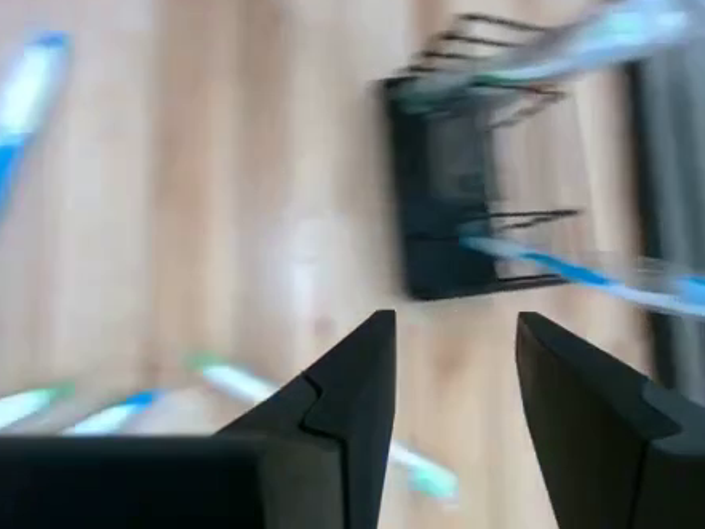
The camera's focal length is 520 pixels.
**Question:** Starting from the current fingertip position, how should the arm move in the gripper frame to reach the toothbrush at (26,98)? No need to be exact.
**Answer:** left by 210 mm, up by 32 mm, forward by 182 mm

